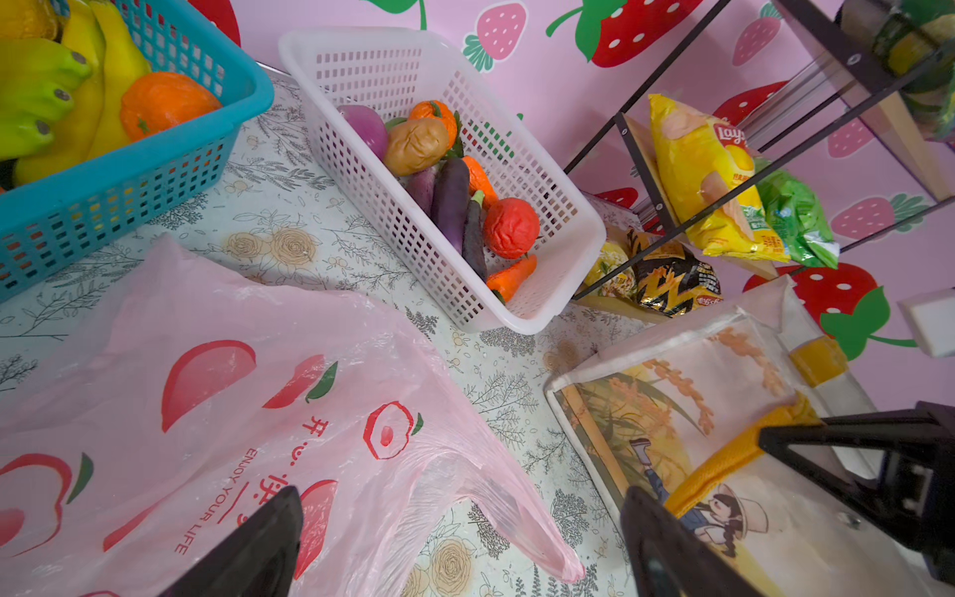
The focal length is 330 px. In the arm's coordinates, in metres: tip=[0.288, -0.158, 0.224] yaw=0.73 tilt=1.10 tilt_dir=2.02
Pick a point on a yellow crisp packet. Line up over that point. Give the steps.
Yellow crisp packet: pixel (704, 162)
Where the gripper would land: (332, 526)
Offset right in the image ≈ 0.306 m
Offset up in the image ≈ 0.326 m
Image right, in the arm's axes = (cos(yaw), sin(yaw)) = (cos(0.73), sin(0.73)) = (0.745, 0.667)
Image up, in the arm's axes = (-sin(yaw), cos(yaw)) = (-0.667, 0.745)
Move = offset right × image right + offset up × image up = 0.306 × (0.745, 0.667) + 0.326 × (-0.667, 0.745) = (0.011, 0.447) m
Target = tip + move = (0.288, -0.158) + (0.011, 0.447) = (0.299, 0.289) m
Length of the move = √(0.011² + 0.447²) = 0.447 m
Already lined up (within 0.02 m)? 0.447 ≥ 0.02, so no
